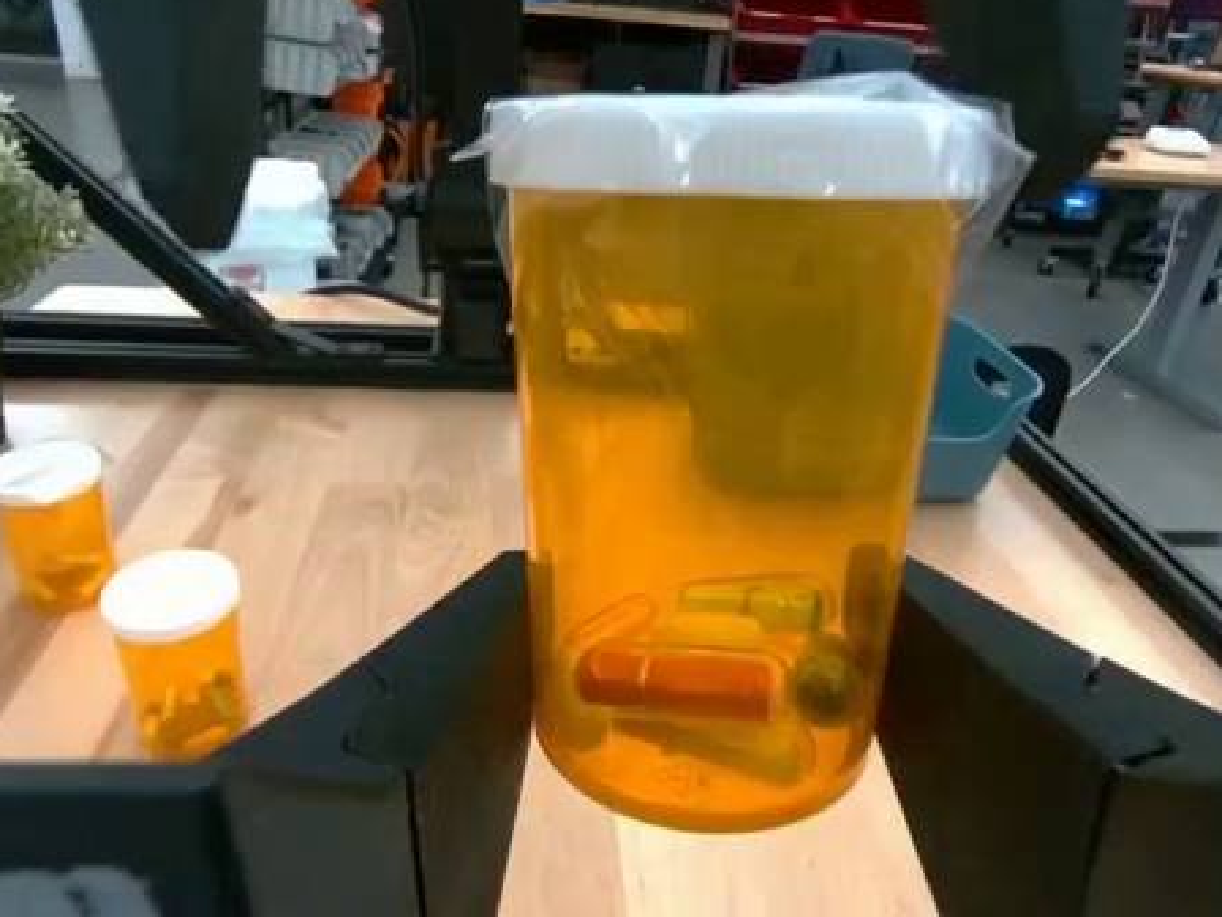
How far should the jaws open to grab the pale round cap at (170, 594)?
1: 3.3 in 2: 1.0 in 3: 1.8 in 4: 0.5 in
3
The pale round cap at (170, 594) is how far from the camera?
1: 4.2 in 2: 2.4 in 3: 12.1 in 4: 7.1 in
3
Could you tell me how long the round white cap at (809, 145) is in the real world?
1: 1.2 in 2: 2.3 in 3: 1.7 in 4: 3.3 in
3
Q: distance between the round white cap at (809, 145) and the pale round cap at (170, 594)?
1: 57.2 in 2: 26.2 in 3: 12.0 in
3
